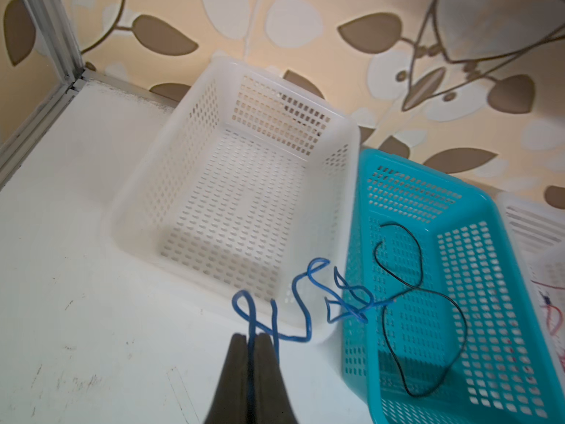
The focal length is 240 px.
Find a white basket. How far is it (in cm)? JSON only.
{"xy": [233, 202], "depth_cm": 40.5}
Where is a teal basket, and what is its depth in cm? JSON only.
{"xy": [501, 389], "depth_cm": 32.6}
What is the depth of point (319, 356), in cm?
33.7
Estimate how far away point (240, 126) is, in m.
0.467
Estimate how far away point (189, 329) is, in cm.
31.3
